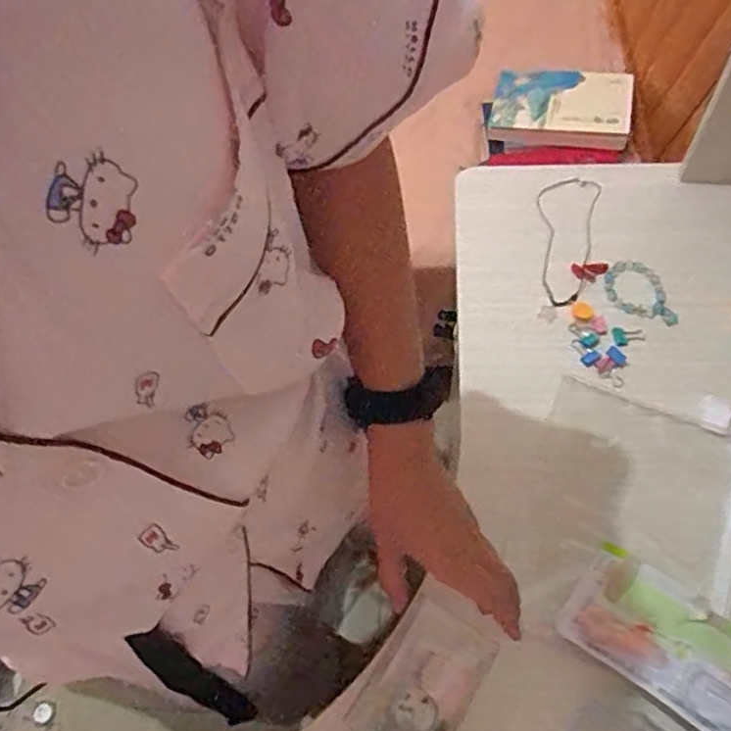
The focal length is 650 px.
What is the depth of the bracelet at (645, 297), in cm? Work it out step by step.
Edges: (605, 294), (678, 315)
Actual size ≈ 8.2 cm
Apparent size = sqrt((678 - 605)^2 + (315 - 294)^2) = 76 px
Depth = focal length * actual size / apparent size = 650 * 8.2 / 76 = 70.1 cm
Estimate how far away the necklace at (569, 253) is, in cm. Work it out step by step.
Edges: (558, 179), (568, 309)
Actual size ≈ 15.0 cm
Apparent size = sqrt((568 - 558)^2 + (309 - 179)^2) = 130 px
Depth = focal length * actual size / apparent size = 650 * 15.0 / 130 = 75.0 cm
